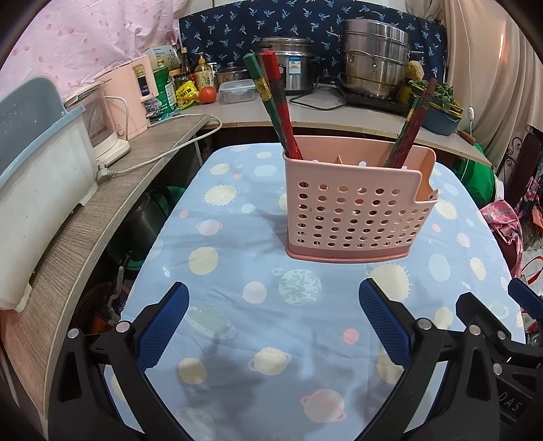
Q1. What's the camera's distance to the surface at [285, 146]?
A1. I'd estimate 16.8 centimeters.

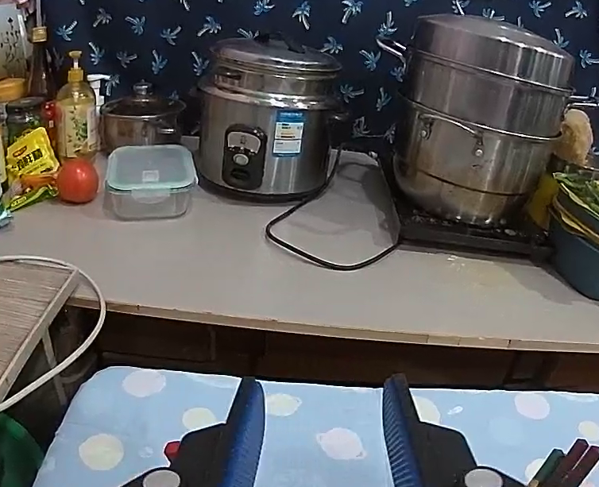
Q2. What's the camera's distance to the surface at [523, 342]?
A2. I'd estimate 59.4 centimeters.

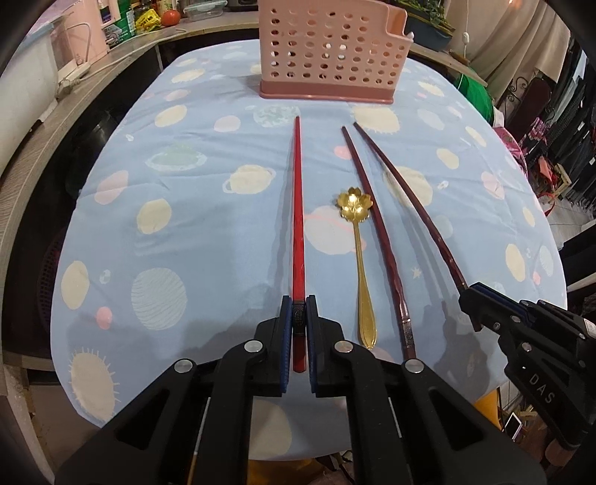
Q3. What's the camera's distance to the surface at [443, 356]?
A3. I'd estimate 13.2 centimeters.

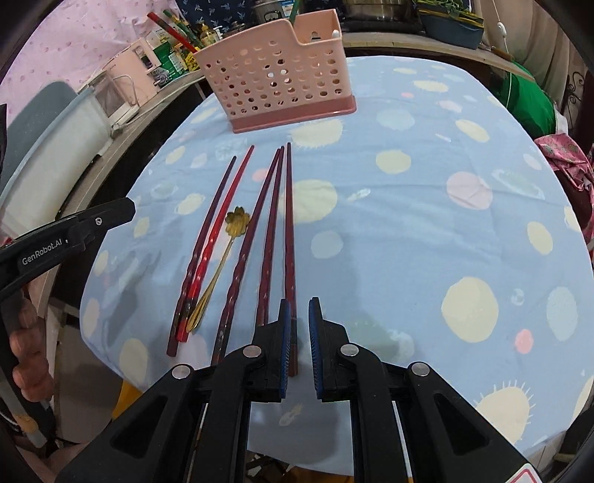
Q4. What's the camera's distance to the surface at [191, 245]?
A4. I'd estimate 21.8 centimeters.

